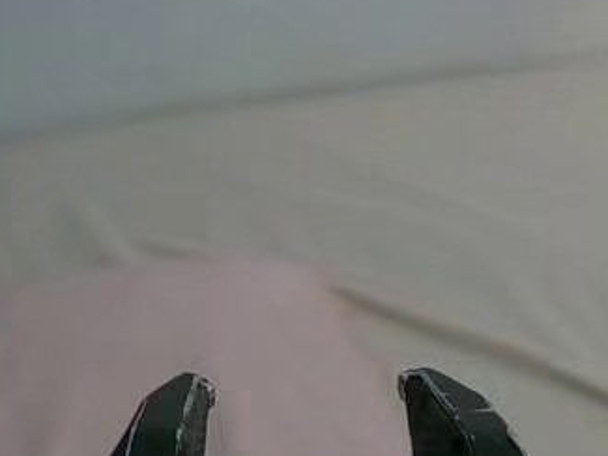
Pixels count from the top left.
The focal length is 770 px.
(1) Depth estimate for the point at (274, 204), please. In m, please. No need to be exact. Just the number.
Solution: 0.78
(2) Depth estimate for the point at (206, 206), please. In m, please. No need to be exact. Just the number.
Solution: 0.78
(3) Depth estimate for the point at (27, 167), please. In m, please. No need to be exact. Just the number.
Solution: 0.81
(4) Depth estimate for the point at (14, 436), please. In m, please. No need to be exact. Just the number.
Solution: 0.39
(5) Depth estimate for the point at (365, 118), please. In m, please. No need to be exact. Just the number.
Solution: 0.90
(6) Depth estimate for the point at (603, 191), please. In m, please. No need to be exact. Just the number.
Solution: 0.83
